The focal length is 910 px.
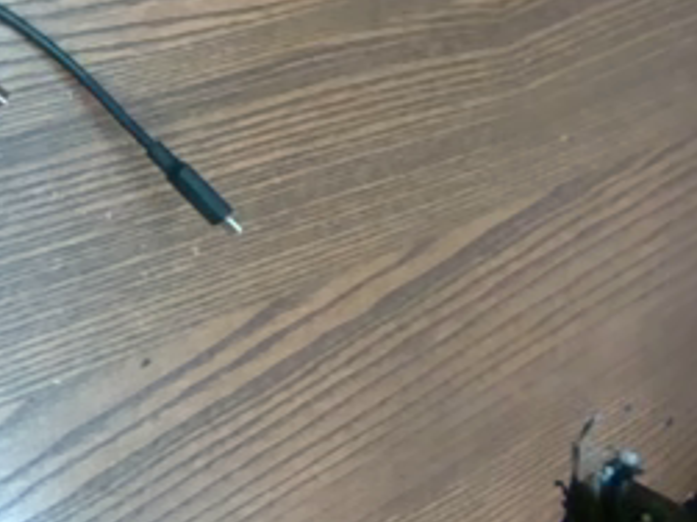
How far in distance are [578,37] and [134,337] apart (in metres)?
0.25

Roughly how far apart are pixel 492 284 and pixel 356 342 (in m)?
0.08

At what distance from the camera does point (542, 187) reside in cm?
43.8

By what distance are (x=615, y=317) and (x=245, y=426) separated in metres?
0.21

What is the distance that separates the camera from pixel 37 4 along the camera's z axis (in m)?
0.28

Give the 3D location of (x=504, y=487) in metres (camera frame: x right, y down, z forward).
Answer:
(0.069, 0.105, 0.461)

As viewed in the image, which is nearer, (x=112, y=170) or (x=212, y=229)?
(x=112, y=170)

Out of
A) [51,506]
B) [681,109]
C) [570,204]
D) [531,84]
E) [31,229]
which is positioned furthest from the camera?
[681,109]

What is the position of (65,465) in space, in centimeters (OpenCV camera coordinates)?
(-10.0, 7.3, 31.5)

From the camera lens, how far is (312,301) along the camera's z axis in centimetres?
36.9

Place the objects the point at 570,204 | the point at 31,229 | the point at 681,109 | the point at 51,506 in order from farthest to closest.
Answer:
the point at 681,109 → the point at 570,204 → the point at 51,506 → the point at 31,229

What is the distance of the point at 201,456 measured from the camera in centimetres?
35.1

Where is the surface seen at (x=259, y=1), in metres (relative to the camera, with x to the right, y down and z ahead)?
(-0.032, -0.095, 0.327)

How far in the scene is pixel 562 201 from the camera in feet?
1.47

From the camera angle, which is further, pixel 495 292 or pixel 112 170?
pixel 495 292

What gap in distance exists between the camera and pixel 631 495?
9.5cm

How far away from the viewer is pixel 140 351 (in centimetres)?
32.5

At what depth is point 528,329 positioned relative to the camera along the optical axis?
0.45 m

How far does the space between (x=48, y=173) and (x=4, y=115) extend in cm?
2.5

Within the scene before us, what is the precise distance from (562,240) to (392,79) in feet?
0.42

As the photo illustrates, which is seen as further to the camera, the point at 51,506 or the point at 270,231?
the point at 270,231

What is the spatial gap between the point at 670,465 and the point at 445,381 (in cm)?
18.1

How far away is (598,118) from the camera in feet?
1.49
